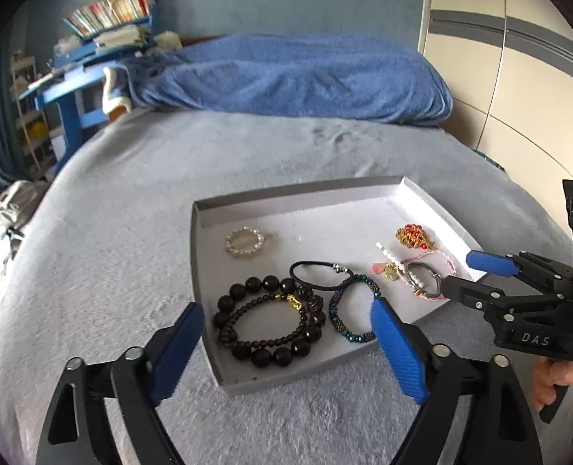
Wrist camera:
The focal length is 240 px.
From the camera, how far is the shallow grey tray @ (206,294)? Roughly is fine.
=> Close to 18 centimetres.
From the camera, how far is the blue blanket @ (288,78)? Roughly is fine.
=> Close to 69 centimetres.
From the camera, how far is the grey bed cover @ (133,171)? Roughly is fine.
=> Close to 35 centimetres.
